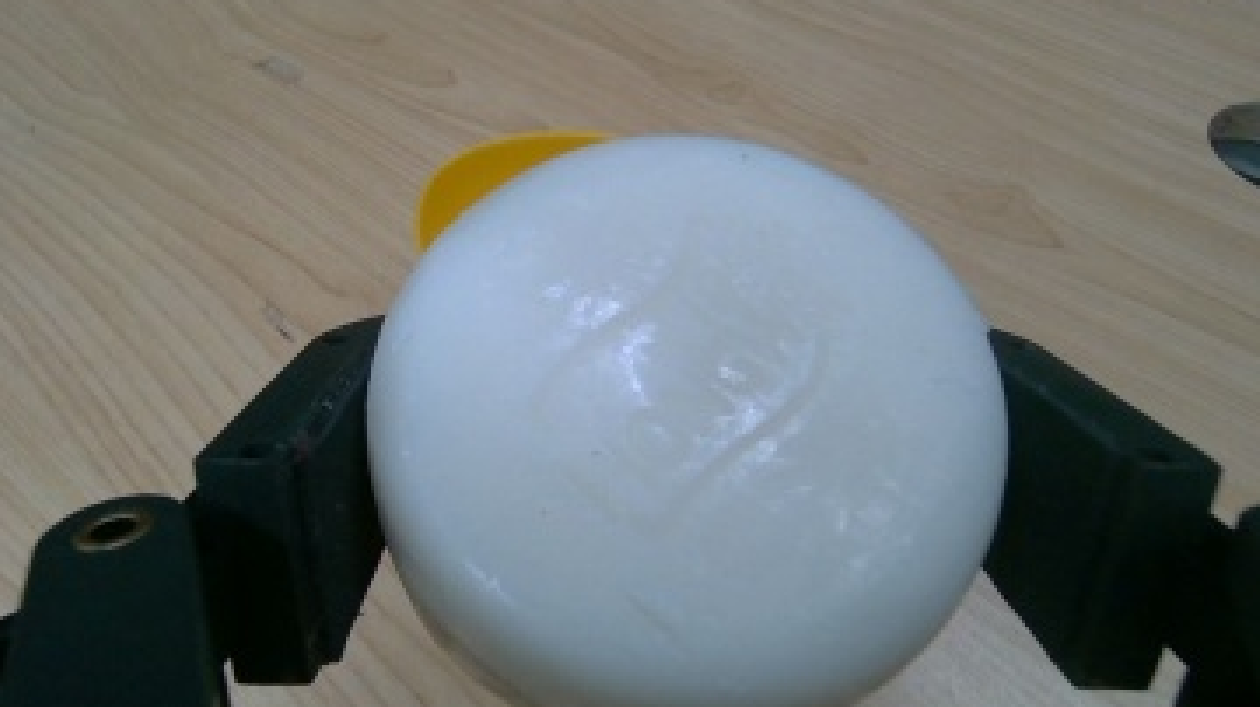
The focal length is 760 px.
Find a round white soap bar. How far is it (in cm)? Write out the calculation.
Pixel: (687, 397)
Edges: (372, 442), (1002, 442)
Apparent span = 1002 − 372 = 630 px
True span ≈ 6.4 cm
Depth = focal length × true span ÷ apparent span = 760 × 6.4 ÷ 630 = 7.7 cm
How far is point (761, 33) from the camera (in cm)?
30.4
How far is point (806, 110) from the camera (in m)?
0.279
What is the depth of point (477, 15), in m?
0.316
